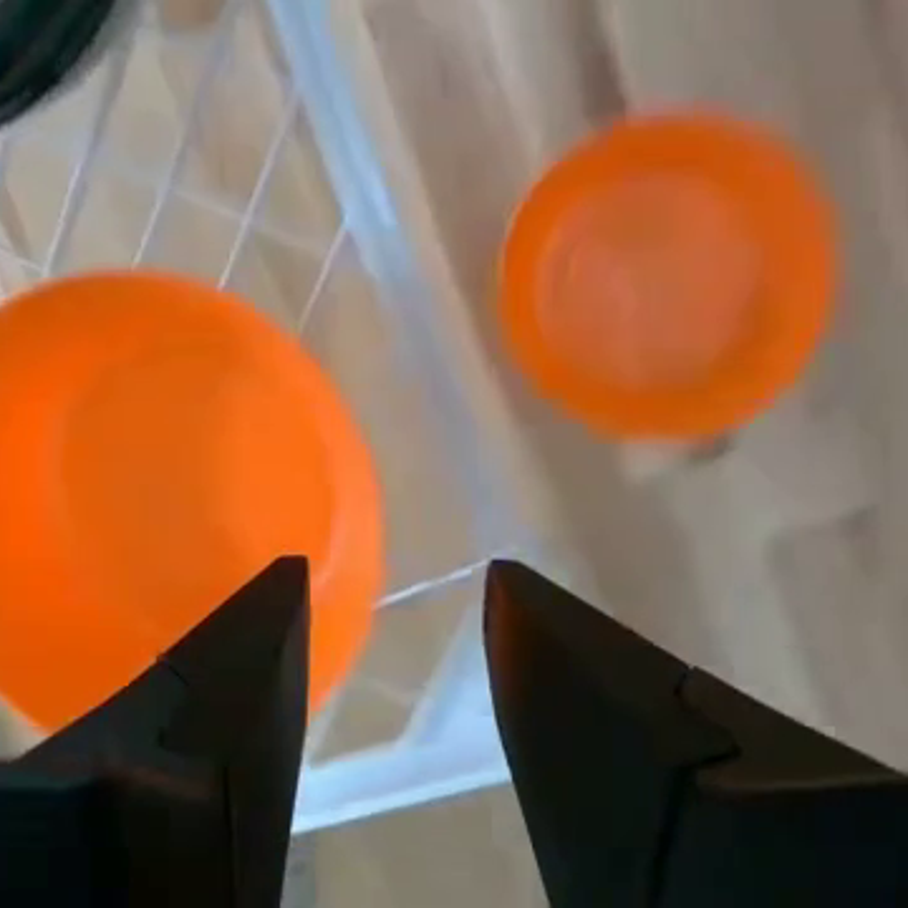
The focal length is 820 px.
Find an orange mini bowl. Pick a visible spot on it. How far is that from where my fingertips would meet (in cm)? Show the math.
Where the fingertips would meet: pixel (412, 604), depth ≈ 11.0 cm
Orange mini bowl: pixel (669, 248), depth ≈ 33.6 cm
Ahead = object depth − fingertip depth = 33.6 − 11.0 = 22.6 cm
Right of the fingertips ≈ 12.7 cm
Down from the fingertips ≈ -10.7 cm
Straight-line distance = √(ahead² + right² + down²) = √(22.6² + 12.7² + (-10.7)²) = 28.0 cm
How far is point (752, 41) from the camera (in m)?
0.32
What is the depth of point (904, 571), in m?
0.35
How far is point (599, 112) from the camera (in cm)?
33.4
